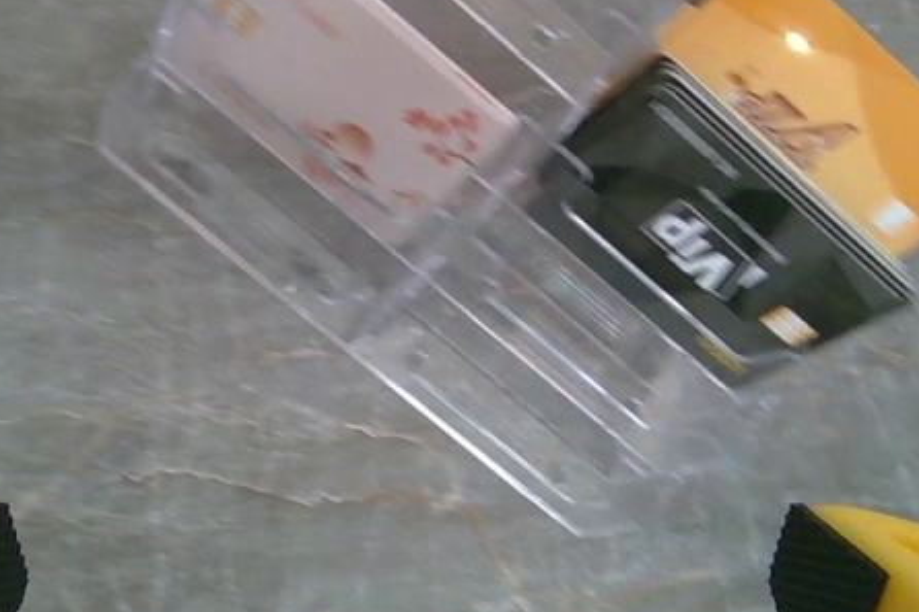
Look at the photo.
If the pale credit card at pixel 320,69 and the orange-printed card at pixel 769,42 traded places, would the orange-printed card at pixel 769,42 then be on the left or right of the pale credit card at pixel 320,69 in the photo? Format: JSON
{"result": "left"}

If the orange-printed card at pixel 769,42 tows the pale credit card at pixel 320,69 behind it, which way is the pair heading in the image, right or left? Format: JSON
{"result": "right"}

